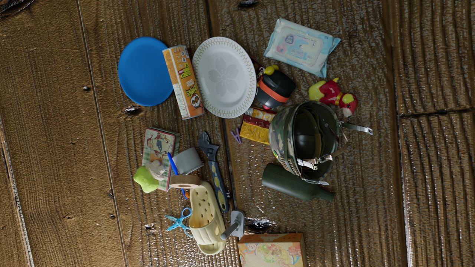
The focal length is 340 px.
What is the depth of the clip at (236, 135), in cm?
105.8
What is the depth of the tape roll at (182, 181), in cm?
107.5
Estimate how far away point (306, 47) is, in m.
0.888
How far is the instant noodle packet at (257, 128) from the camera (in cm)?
101.3
